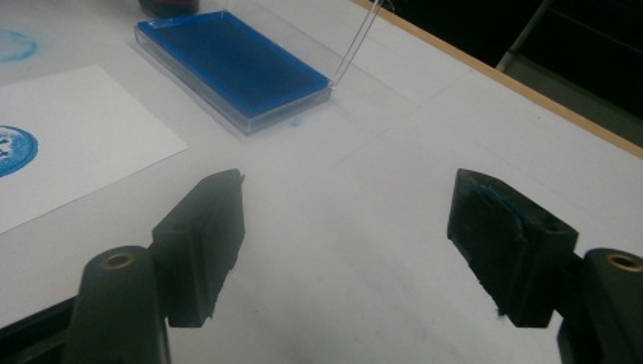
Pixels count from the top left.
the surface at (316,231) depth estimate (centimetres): 18
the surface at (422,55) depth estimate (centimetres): 38
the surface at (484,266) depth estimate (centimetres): 8
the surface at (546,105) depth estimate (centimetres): 42
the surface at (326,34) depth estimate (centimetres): 36
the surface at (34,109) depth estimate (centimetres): 19
